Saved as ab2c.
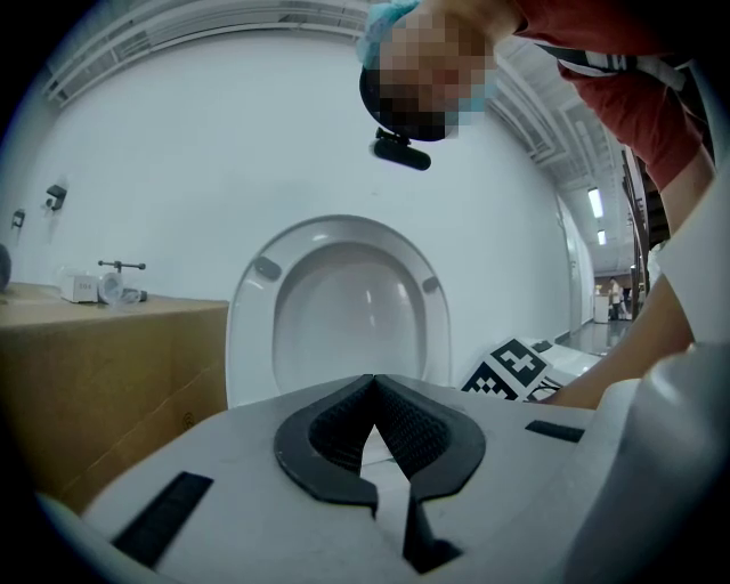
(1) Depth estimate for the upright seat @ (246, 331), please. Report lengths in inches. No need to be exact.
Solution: As far as I can tell, the upright seat @ (246, 331) is 8 inches from the camera.
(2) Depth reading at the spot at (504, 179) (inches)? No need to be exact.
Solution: The distance between the lens and the spot at (504, 179) is 36 inches.
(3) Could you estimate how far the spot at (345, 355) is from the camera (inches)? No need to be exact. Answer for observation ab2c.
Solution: The spot at (345, 355) lies at roughly 10 inches from the camera.
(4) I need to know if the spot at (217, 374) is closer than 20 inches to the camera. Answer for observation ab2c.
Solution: Yes.
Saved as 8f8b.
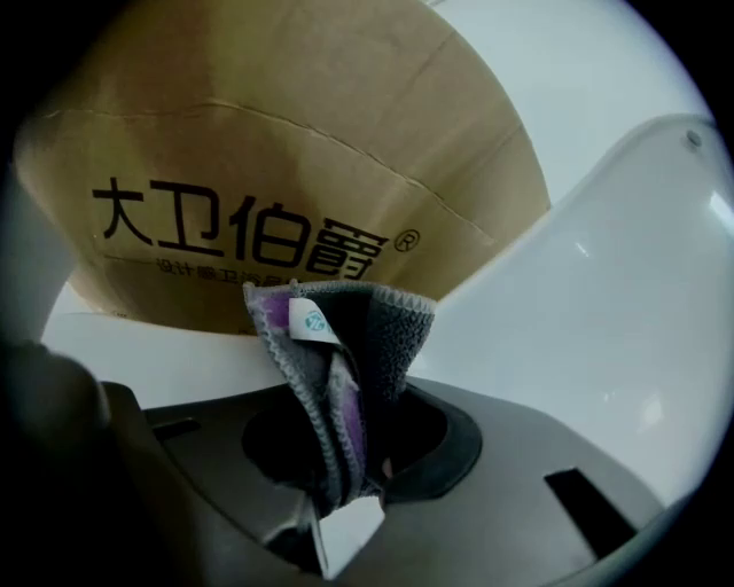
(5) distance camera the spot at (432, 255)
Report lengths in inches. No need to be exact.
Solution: The camera is separated from the spot at (432, 255) by 9 inches.
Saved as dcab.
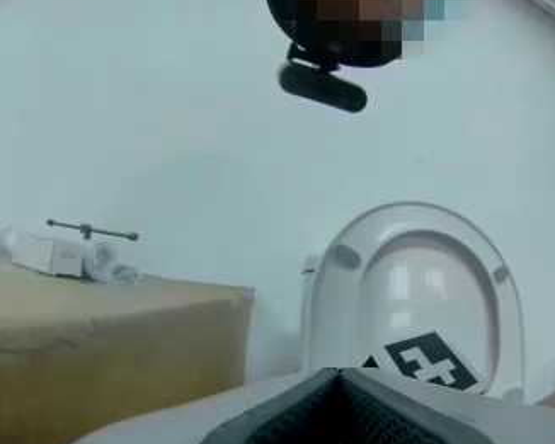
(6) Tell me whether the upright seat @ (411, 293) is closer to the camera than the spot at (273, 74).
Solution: Yes.
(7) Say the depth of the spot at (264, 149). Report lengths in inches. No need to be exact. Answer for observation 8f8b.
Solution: Along the camera's viewing axis, the spot at (264, 149) is 4 inches out.
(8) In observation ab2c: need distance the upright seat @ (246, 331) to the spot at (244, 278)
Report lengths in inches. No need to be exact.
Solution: From the upright seat @ (246, 331) to the spot at (244, 278) it is 3 inches.
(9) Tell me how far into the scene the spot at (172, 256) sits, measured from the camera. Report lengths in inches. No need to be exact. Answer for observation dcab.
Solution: The spot at (172, 256) appears at a camera distance of 22 inches.
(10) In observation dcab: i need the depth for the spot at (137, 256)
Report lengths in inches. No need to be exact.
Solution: The distance from the camera to the spot at (137, 256) comes out to 21 inches.
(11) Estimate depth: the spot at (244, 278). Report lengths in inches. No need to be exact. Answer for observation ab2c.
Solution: The camera sees the spot at (244, 278) at a depth of 8 inches.
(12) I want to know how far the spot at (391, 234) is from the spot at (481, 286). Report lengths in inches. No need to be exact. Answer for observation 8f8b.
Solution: The distance of the spot at (391, 234) from the spot at (481, 286) is about 9 inches.
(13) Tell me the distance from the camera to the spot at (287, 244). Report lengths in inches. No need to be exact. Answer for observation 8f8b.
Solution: The range from the camera to the spot at (287, 244) is 7 inches.
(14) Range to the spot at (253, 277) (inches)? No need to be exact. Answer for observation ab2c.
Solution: As far as I can tell, the spot at (253, 277) is 8 inches from the camera.
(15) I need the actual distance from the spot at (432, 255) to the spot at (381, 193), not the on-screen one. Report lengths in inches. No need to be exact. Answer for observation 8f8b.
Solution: A straight line from the spot at (432, 255) to the spot at (381, 193) would be 5 inches long.
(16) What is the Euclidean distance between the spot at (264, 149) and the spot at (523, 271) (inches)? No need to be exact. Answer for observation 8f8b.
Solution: The straight-line distance between the spot at (264, 149) and the spot at (523, 271) is 15 inches.
